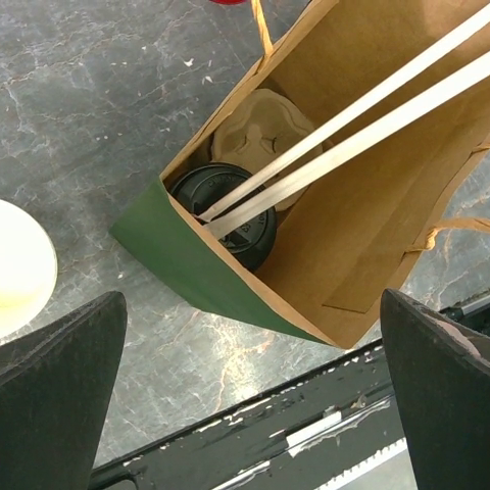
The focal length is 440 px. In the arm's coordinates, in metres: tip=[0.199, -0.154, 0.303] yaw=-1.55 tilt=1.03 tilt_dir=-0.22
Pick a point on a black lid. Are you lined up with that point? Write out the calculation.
Black lid: pixel (209, 181)
Going straight down, the gripper lands at: (142, 297)
Error right in the picture ~ 0.030 m
Error up in the picture ~ 0.083 m
Picture right, in the arm's axes = (cos(yaw), sin(yaw)) = (cos(-1.55), sin(-1.55)) = (0.021, -1.000)
Picture up, in the arm's axes = (-sin(yaw), cos(yaw)) = (1.000, 0.021)
Move = error right * picture right + error up * picture up = 0.030 * (0.021, -1.000) + 0.083 * (1.000, 0.021) = (0.084, -0.028) m
New position = tip + move = (0.199, -0.154) + (0.084, -0.028) = (0.283, -0.182) m
Length of the move = sqrt(0.084**2 + (-0.028)**2) = 0.089 m
Lined up (within 0.02 m)? 0.089 >= 0.02, so no
